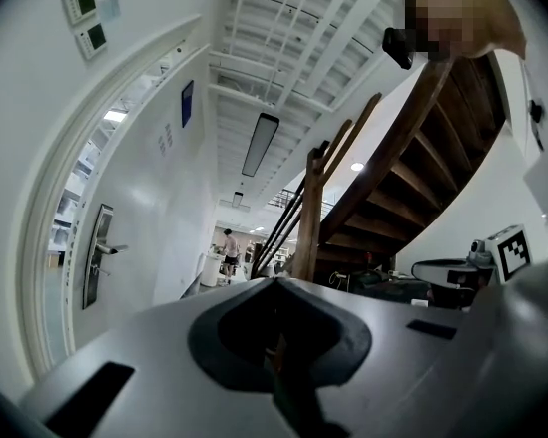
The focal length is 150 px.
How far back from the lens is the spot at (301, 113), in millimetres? I'd estimate 1331 millimetres.
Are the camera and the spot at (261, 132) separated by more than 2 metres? nope
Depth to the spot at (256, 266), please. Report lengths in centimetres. Roughly 287 centimetres from the viewpoint.
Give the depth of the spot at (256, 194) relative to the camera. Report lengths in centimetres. I'd estimate 365 centimetres.
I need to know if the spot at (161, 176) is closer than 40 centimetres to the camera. nope
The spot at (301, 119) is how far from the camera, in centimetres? The depth is 141 centimetres.
